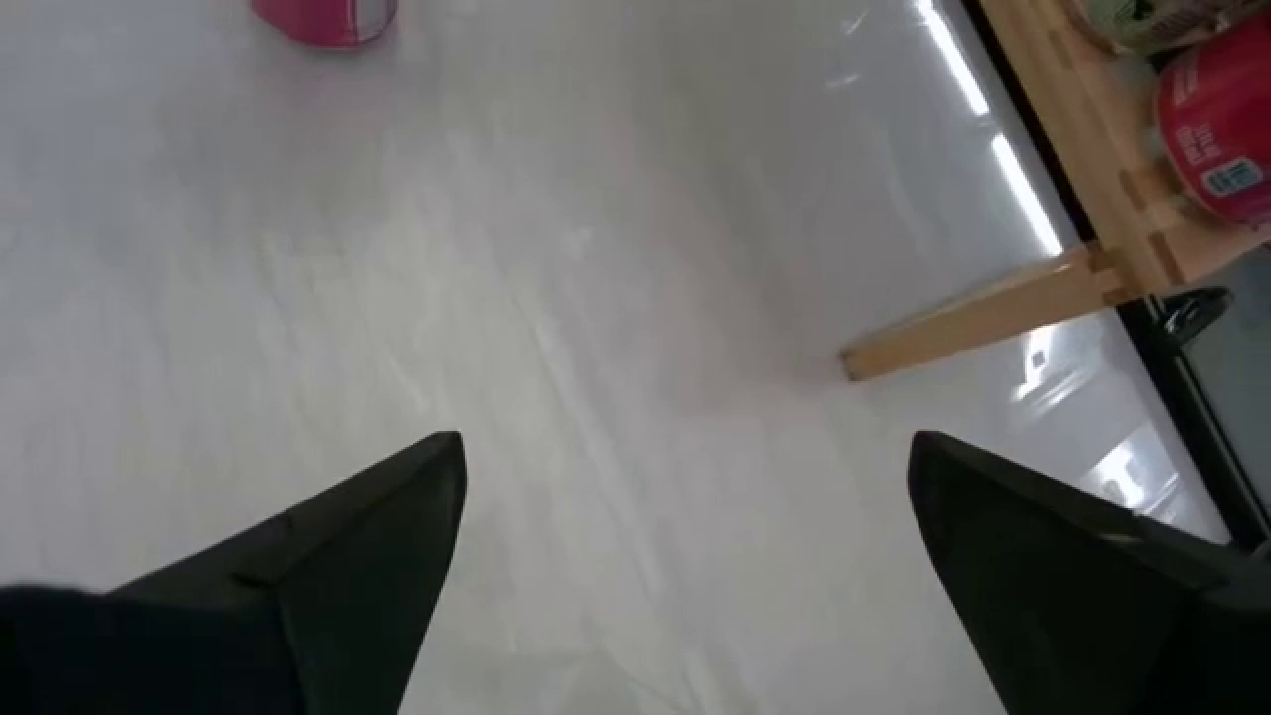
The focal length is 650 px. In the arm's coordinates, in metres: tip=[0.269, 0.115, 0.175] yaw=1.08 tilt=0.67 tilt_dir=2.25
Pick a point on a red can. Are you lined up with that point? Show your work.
Red can: pixel (1216, 82)
Going straight down, the gripper lands at: (527, 501)
Error right in the picture ≈ 0.184 m
Error up in the picture ≈ 0.125 m
Picture right, in the arm's axes = (cos(yaw), sin(yaw)) = (cos(1.08), sin(1.08)) = (0.471, 0.882)
Picture up, in the arm's axes = (-sin(yaw), cos(yaw)) = (-0.882, 0.471)
Move = error right × picture right + error up × picture up = 0.184 × (0.471, 0.882) + 0.125 × (-0.882, 0.471) = (-0.024, 0.221) m
New position = tip + move = (0.269, 0.115) + (-0.024, 0.221) = (0.245, 0.336) m
Distance to move = √((-0.024)² + 0.221²) = 0.222 m
Lined up (within 0.02 m)? 0.222 ≥ 0.02, so no
